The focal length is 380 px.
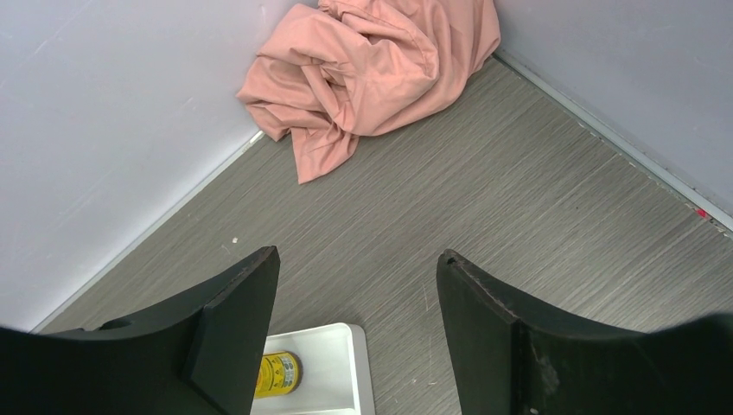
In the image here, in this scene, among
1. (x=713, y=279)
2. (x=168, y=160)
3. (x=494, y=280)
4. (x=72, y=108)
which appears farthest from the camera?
(x=168, y=160)

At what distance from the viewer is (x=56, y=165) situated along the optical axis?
43.1 centimetres

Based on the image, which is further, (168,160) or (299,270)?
(168,160)

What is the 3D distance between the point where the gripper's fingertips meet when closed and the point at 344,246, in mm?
286

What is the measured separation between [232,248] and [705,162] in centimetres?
49.8

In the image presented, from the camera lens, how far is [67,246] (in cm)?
51.8

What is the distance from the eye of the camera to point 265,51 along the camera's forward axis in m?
0.44

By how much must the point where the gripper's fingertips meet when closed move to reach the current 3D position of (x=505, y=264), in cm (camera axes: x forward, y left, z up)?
(21.8, -14.4, -3.3)

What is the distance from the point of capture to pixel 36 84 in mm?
365

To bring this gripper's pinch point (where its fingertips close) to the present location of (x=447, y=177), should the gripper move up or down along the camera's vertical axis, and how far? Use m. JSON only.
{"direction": "up", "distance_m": 0.056}

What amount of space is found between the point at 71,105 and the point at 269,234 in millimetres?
253

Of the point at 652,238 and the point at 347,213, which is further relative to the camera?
the point at 347,213

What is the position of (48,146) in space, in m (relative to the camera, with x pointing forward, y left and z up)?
(0.412, 0.349, 0.073)

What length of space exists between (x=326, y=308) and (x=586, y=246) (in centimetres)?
27.0

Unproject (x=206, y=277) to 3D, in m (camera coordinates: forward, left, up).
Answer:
(0.489, 0.204, -0.085)

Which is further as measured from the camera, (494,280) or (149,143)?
(149,143)

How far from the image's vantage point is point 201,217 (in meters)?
0.52

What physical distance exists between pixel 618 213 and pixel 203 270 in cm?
47.9

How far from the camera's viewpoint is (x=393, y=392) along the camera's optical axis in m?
0.37

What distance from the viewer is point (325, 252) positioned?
0.44 metres

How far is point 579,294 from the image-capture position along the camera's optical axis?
337 mm

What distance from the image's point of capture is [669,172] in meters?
0.35

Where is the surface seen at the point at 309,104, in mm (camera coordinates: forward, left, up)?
(459, 65, 132)

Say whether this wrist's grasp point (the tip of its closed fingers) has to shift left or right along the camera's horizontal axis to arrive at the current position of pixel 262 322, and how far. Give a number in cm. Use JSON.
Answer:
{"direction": "left", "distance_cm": 3.1}

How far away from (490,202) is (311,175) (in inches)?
8.51

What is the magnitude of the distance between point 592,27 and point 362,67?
210mm

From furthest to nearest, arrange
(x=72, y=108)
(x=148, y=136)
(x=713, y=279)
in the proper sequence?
(x=148, y=136)
(x=72, y=108)
(x=713, y=279)
